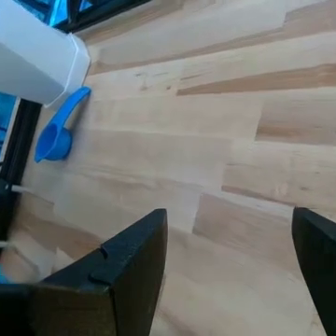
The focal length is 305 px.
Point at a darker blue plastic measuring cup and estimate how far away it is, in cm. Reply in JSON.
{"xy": [59, 128], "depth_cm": 46.2}
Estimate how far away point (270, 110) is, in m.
0.25
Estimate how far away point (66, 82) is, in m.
0.48
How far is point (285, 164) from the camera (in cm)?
23.0
